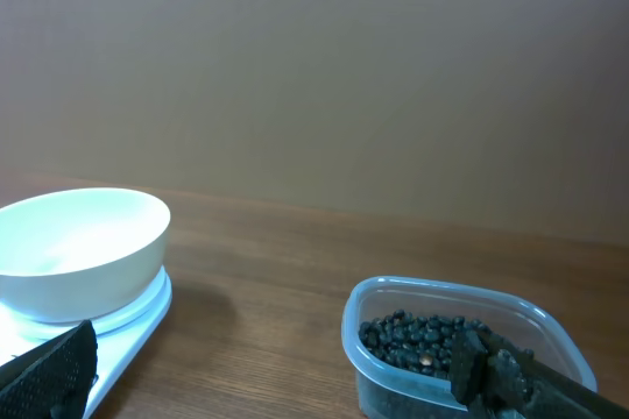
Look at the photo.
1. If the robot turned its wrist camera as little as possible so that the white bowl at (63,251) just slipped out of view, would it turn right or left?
right
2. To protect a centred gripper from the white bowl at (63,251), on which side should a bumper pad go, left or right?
left
